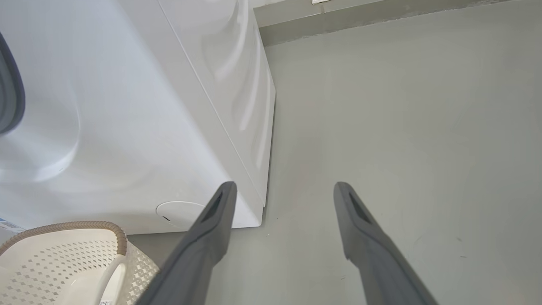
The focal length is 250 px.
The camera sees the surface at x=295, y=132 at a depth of 570 millimeters.
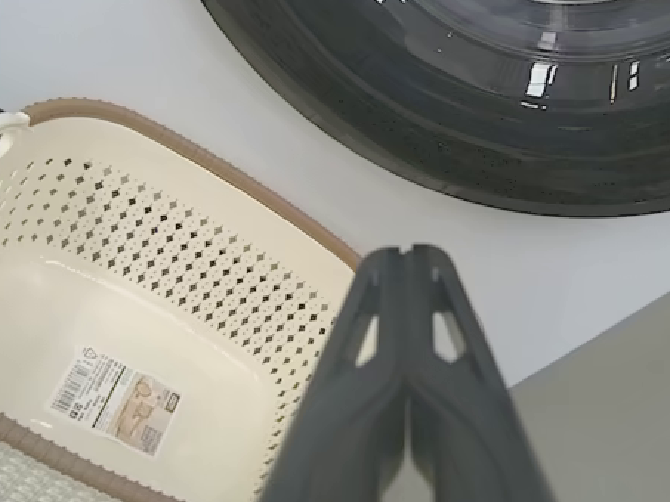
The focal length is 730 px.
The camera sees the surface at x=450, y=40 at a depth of 416 millimeters.
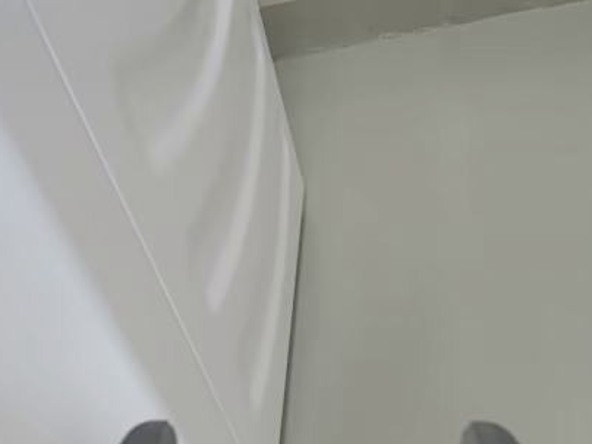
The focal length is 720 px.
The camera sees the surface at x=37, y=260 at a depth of 246 millimeters.
